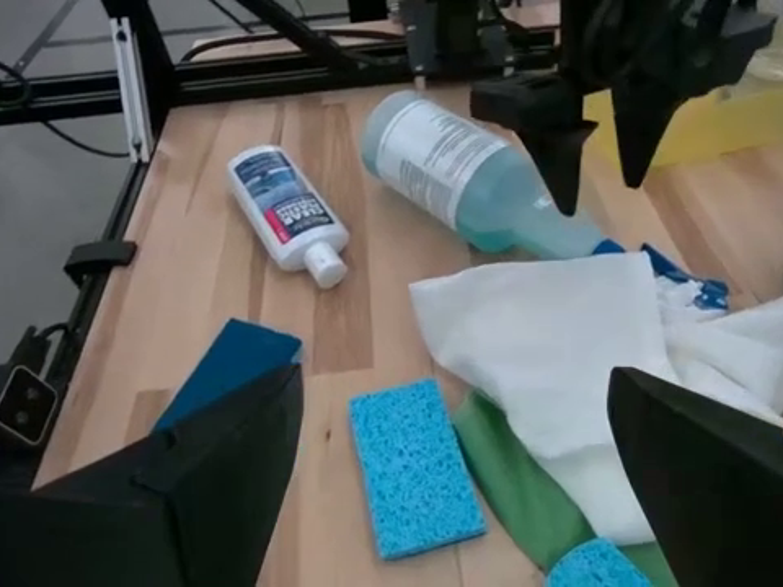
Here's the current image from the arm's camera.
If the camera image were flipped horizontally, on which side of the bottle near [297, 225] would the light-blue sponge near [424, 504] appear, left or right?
left
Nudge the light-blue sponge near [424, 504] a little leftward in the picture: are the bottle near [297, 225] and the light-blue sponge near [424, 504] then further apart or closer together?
closer together
